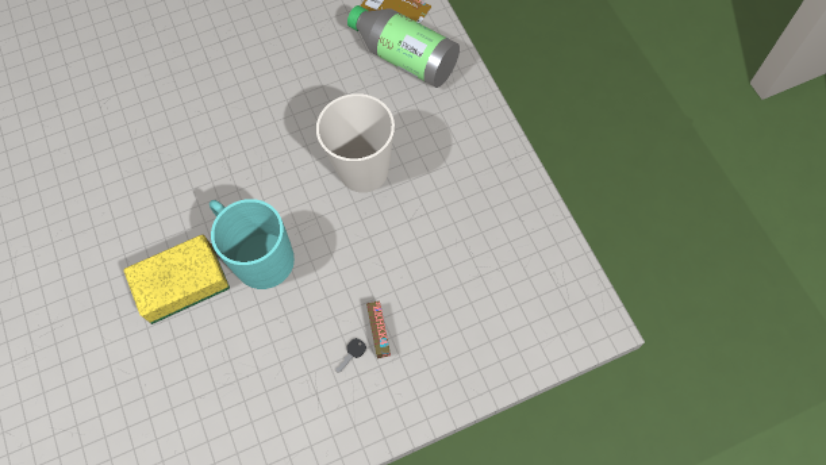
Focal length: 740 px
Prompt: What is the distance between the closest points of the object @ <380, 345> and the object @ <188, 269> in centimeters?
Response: 16cm.

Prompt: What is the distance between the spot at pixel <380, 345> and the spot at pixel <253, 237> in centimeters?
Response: 20cm.

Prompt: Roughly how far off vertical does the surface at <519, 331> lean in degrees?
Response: 90 degrees.

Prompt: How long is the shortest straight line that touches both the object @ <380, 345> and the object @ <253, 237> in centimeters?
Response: 10cm.

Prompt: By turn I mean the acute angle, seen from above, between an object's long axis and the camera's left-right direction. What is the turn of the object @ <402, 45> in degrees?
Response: 34 degrees.

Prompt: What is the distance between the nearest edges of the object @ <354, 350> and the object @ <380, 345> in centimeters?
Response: 1cm.

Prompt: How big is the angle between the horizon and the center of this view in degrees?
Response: 66 degrees.

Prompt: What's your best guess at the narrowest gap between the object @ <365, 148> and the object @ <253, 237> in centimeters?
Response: 8cm.

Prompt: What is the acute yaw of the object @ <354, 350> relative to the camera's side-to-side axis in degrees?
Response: 52 degrees.

